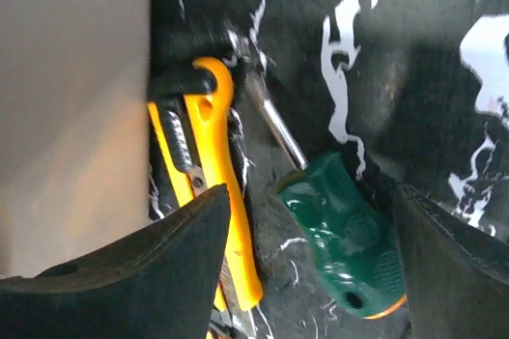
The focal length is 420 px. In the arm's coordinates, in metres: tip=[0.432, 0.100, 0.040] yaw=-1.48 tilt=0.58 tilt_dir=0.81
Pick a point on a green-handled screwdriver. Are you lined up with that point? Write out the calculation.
Green-handled screwdriver: pixel (347, 230)
Where the gripper would land: (293, 187)
Gap right in the picture: about 0.021 m
Gap up in the picture: about -0.011 m
Picture right, in the arm's axes = (cos(yaw), sin(yaw)) = (cos(-1.48), sin(-1.48)) = (0.091, -0.996)
Picture up, in the arm's axes = (-sin(yaw), cos(yaw)) = (0.996, 0.091)
Move = gap right * picture right + gap up * picture up = 0.021 * (0.091, -0.996) + (-0.011) * (0.996, 0.091) = (-0.009, -0.022) m
Target = tip + move = (0.432, 0.100) + (-0.009, -0.022) = (0.423, 0.078) m
Distance to move = sqrt((-0.009)^2 + (-0.022)^2) = 0.024 m
Lined up (within 0.02 m)? 0.024 >= 0.02, so no
